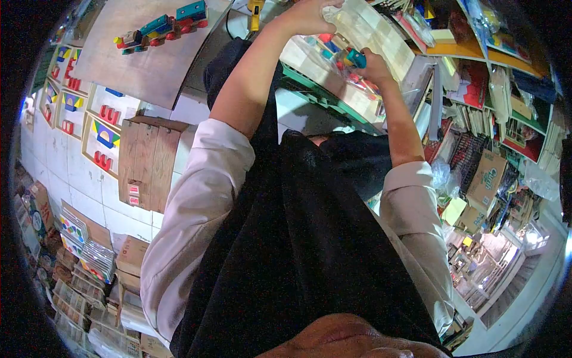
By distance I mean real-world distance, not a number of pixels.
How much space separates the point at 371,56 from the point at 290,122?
51.9cm

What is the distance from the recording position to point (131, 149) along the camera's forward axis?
1.653 ft

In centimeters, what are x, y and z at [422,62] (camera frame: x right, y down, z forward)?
(51.7, -48.0, 48.2)

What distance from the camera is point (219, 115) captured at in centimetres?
24.3

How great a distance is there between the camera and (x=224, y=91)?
23.5 centimetres

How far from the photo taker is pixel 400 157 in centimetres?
31.7

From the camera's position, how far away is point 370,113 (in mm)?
574

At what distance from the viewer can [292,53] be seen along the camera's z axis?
0.419 metres

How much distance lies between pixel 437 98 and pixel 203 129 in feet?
2.277

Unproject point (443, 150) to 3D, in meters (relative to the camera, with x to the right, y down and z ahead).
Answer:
(0.893, -0.182, 0.817)

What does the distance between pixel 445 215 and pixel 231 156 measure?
160.8cm

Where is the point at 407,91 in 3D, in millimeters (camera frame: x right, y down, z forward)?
(428, -339, 537)

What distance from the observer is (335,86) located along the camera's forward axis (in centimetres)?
49.6

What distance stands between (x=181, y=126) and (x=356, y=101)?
25.18 inches

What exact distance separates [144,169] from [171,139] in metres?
0.187

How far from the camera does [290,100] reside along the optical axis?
30.71 inches

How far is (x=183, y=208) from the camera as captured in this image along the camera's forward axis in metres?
0.176

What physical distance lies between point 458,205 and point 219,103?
1.792 m
